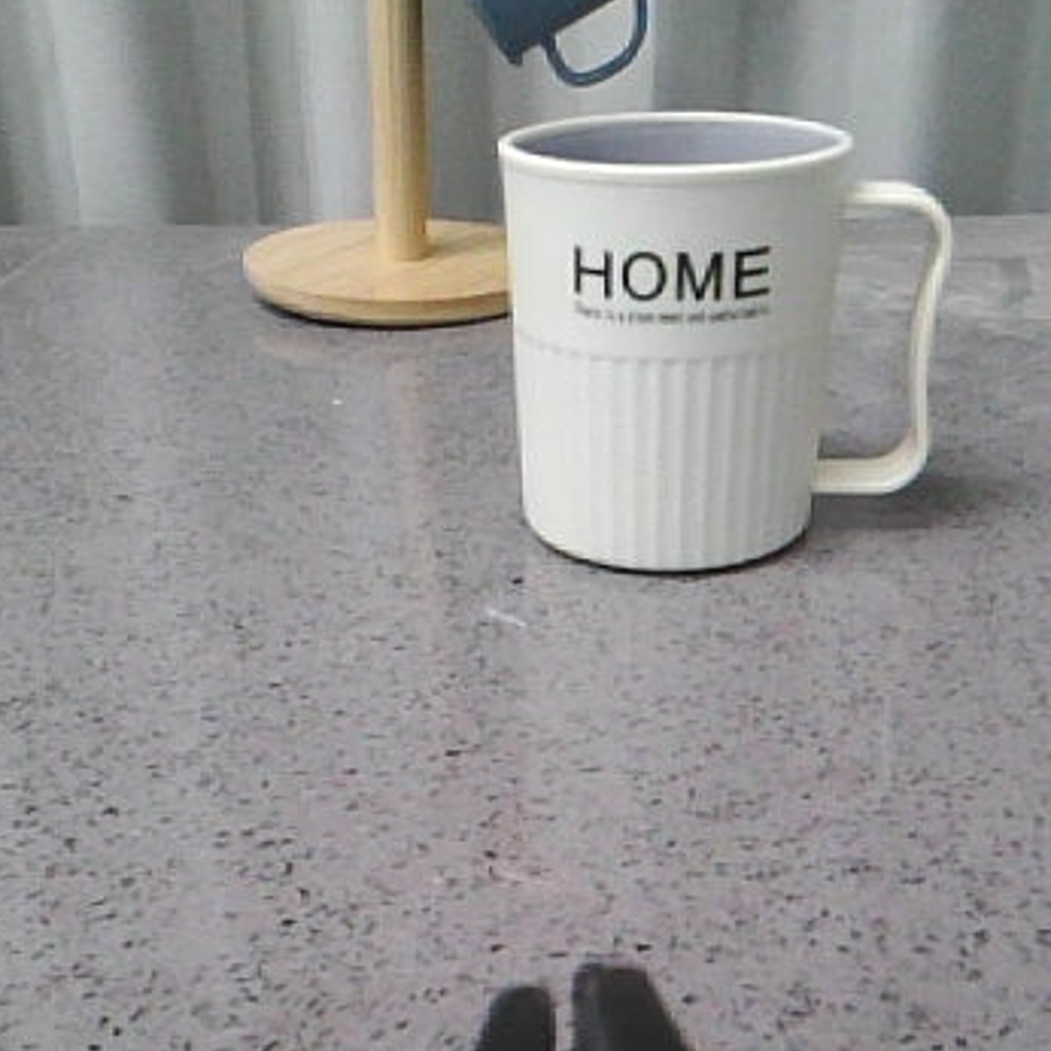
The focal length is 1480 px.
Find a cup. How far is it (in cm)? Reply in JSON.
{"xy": [678, 344], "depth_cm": 32.5}
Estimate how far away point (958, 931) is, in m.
0.23
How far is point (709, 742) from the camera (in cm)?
28.6
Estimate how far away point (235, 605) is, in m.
0.34
